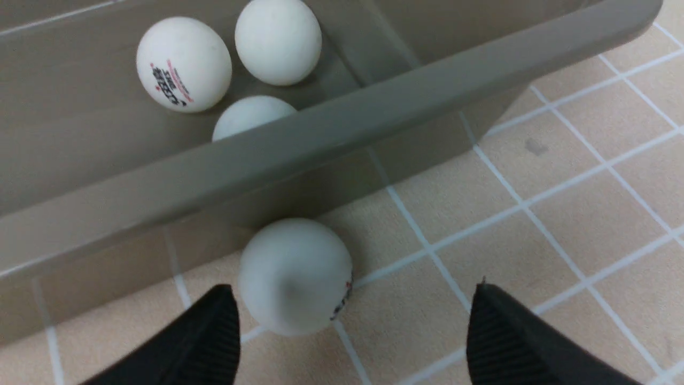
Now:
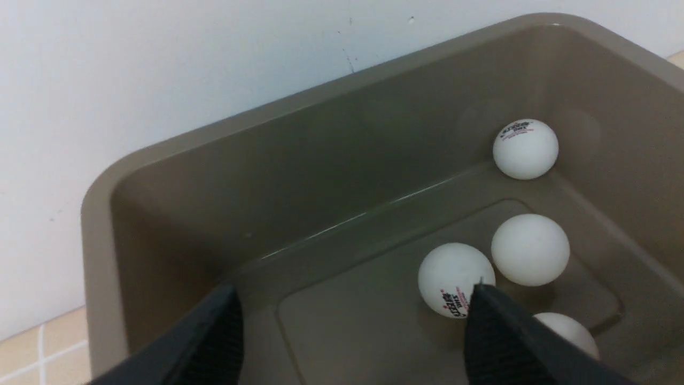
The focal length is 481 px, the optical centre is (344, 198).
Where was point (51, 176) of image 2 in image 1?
out of view
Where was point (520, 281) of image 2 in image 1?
[268, 78]
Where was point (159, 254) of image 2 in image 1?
out of view
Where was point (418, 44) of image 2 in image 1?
out of view
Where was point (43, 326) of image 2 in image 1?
out of view
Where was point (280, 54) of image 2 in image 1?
out of view
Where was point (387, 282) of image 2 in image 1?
[126, 78]
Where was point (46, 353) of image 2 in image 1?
out of view
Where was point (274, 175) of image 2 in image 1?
out of view
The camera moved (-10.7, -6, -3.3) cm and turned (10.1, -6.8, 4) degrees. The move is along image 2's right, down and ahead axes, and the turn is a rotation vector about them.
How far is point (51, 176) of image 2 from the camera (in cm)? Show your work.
In image 1: out of view, so can't triangulate
Depth by eye ≈ 24.6 cm
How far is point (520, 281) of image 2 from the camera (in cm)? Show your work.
In image 1: (268, 78)
Lens distortion: small
Without the rotation = (268, 78) rotated by (-10.1, 6.8, -4) degrees = (322, 169)
Shift in x = 322 - 520 = -198 px
Pixels from centre = 322 - 344 = -22 px
Depth = (focal length * move right - pixels from centre * move ahead) / shift = (481 * (-10.7) - (-22) * (-3.3)) / (-198) = (-5146.7 - 72.6) / (-198) = -5219.3 / (-198) = 26.4 cm
